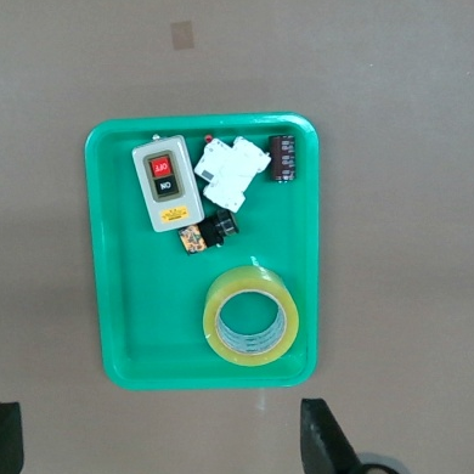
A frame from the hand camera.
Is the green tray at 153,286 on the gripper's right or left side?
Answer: Left
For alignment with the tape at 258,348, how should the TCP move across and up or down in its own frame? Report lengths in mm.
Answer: Right: 88 mm, down: 113 mm
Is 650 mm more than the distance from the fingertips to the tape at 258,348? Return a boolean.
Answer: True
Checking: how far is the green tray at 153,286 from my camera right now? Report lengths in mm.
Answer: 592 mm
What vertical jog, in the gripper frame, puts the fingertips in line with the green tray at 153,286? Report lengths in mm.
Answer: Down: 44 mm
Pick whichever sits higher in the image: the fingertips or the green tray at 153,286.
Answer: The green tray at 153,286
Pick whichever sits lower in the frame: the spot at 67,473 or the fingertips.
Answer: The spot at 67,473
